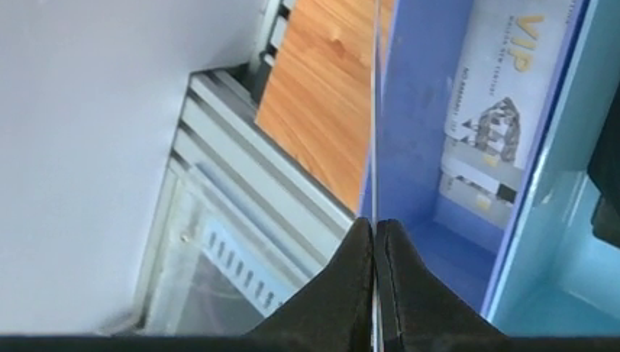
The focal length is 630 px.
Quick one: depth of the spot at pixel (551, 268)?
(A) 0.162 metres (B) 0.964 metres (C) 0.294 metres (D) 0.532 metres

(C) 0.294 metres

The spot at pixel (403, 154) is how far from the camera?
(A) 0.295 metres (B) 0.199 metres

(A) 0.295 metres

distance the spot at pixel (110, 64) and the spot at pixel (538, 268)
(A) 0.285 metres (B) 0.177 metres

(A) 0.285 metres

